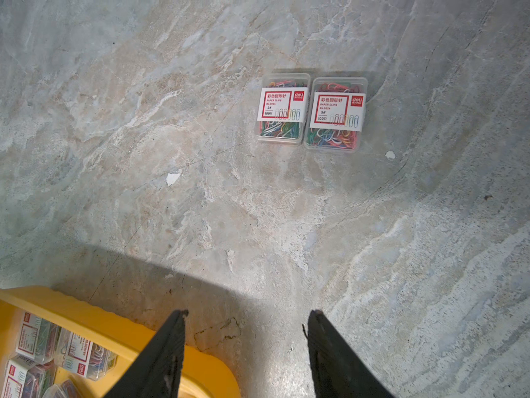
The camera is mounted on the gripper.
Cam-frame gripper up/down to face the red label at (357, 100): up
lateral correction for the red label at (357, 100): right
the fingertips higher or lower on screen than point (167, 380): higher
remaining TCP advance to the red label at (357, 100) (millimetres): 169
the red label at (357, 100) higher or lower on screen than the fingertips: higher
